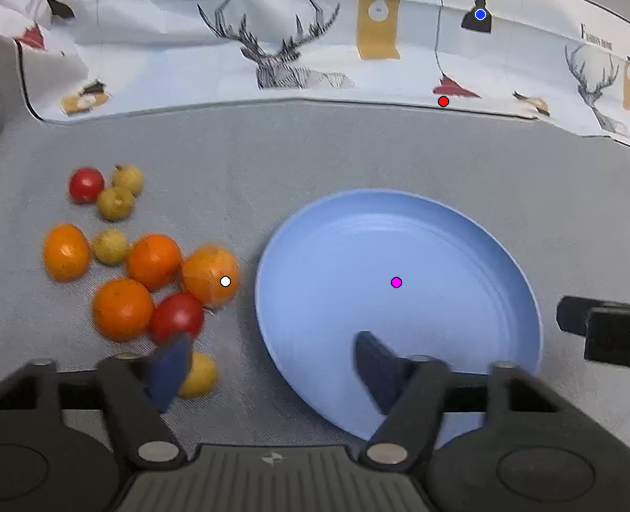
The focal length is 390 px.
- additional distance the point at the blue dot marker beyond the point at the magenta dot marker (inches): 8
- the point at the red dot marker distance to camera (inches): 18
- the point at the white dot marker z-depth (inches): 9
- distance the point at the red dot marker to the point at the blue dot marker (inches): 8
